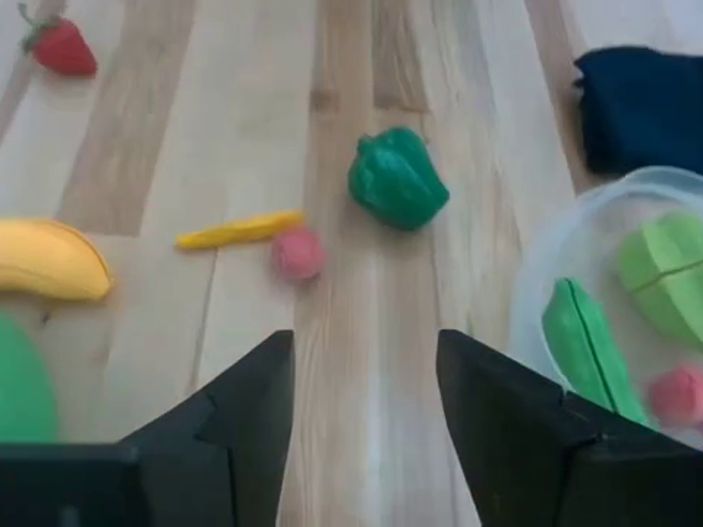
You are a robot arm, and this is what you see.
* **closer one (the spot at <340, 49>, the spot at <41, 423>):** The spot at <41, 423>.
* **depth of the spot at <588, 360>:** 22.8 centimeters.
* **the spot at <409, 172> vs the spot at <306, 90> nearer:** The spot at <409, 172>.
